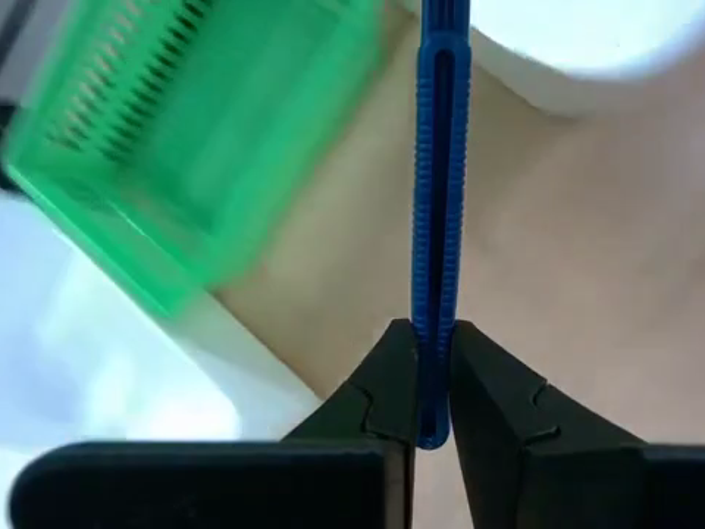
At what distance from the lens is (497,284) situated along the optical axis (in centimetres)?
20.1

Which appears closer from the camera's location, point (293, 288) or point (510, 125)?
point (510, 125)

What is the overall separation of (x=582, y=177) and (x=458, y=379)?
13.9cm

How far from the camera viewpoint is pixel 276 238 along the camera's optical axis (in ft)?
0.775

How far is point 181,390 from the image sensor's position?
259 mm

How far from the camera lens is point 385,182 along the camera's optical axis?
8.51 inches

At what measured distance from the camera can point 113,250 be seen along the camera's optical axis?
0.207 m

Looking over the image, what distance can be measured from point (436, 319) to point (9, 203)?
0.695 ft

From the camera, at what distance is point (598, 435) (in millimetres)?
58

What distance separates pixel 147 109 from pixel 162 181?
3.6 centimetres

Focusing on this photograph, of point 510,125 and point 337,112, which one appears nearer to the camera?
point 510,125

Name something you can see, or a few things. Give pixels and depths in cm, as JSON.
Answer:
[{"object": "thin blue razor", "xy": [439, 177], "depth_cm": 8.5}, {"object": "green bin", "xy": [194, 132], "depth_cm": 24.7}]

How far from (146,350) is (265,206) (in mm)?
119

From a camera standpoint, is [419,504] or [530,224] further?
[419,504]

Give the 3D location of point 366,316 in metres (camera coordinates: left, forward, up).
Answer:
(-0.007, 0.222, -0.024)

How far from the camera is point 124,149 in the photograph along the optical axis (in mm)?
251

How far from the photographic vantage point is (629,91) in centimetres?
17.8

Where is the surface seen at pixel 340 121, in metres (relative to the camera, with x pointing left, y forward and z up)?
(0.005, 0.220, 0.066)
